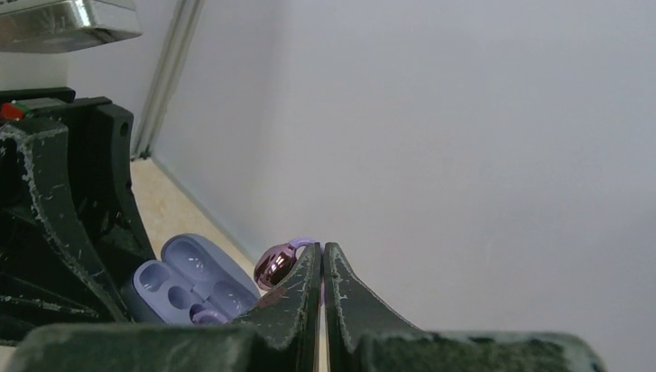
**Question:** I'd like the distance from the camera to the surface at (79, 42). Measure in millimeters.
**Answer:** 158mm or so.

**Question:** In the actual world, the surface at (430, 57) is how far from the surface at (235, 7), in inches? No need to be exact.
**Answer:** Just about 14in.

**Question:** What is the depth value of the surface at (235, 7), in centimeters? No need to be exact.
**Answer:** It's about 69cm away.

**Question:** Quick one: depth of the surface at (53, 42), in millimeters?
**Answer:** The camera is 151mm from the surface at (53, 42).

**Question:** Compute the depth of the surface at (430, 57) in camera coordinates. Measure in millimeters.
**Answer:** It's about 552mm away.

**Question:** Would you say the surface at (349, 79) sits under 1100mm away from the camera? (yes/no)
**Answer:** yes

